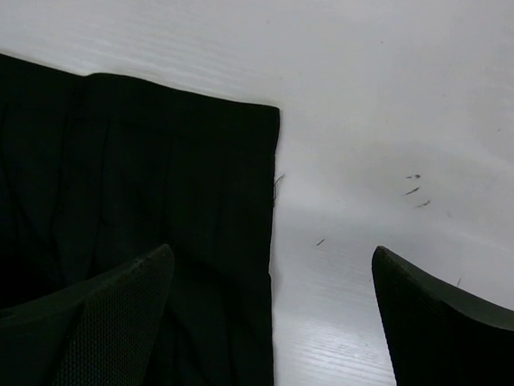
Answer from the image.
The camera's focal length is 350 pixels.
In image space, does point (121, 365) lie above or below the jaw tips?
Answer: Below.
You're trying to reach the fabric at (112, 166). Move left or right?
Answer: Left.
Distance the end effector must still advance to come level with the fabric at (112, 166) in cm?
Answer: 10.0 centimeters.
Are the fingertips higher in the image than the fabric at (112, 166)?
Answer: No.
